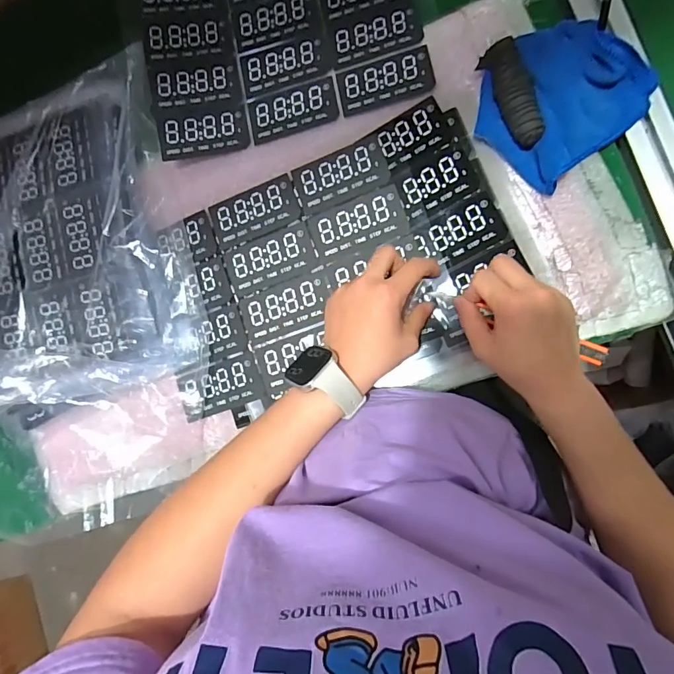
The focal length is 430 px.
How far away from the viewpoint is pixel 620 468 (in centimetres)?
31.4

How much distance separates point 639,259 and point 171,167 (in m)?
0.459

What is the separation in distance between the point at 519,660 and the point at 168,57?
0.552 m

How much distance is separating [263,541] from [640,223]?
40.6cm

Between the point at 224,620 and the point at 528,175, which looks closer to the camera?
the point at 224,620

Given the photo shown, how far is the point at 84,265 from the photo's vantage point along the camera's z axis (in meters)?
0.460

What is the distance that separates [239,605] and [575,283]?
36.8cm

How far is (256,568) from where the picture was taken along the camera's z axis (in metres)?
0.213

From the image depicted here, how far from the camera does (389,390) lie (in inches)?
14.96

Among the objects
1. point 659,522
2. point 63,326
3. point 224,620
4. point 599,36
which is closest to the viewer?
point 224,620

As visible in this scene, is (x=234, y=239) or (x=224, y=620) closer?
(x=224, y=620)

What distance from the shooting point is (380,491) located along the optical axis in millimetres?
270

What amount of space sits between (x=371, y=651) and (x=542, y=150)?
0.391m

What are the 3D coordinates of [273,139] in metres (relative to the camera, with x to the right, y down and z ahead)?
(-0.065, -0.201, 0.440)

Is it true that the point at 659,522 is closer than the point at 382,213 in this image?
Yes

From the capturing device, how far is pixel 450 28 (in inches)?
16.21

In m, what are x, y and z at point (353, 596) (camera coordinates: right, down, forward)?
(0.007, 0.114, 0.191)

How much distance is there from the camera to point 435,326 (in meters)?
0.413

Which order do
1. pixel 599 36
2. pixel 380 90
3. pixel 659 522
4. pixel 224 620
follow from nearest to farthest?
pixel 224 620 < pixel 659 522 < pixel 599 36 < pixel 380 90

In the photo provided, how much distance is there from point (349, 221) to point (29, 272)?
351 mm

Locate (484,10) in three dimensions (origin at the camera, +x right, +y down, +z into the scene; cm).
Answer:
(13.8, -30.5, 40.5)

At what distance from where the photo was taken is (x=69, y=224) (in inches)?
18.23

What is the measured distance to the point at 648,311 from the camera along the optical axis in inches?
15.19
